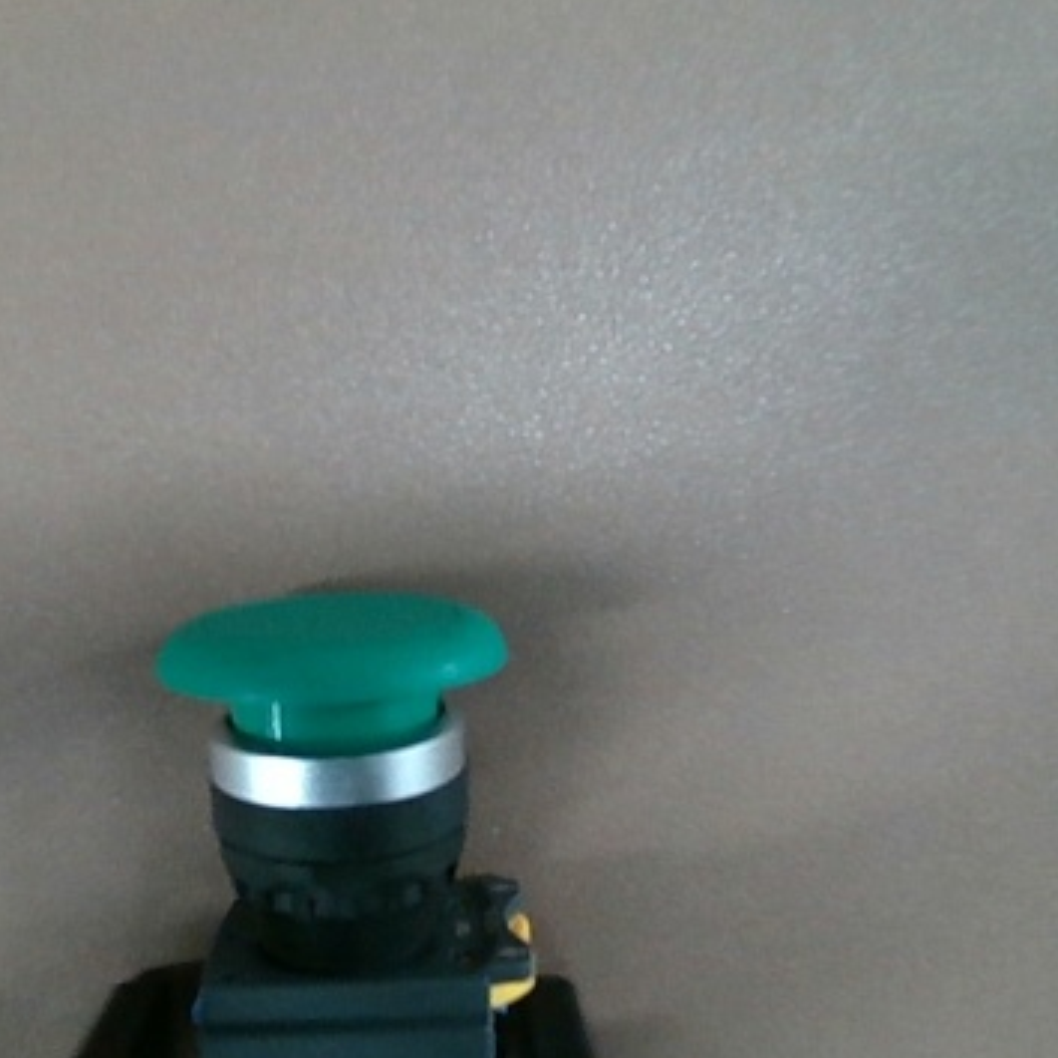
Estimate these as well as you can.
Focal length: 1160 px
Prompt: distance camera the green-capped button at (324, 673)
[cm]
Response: 12.4 cm.

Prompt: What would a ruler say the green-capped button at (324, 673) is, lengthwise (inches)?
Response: 1.4 in.

